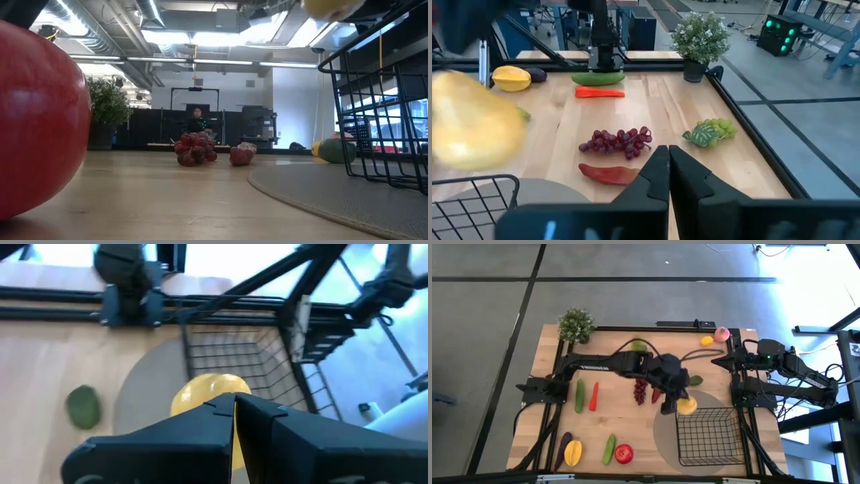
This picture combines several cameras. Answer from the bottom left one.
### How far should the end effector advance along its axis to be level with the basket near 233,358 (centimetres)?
38.4 centimetres in the pointing direction.

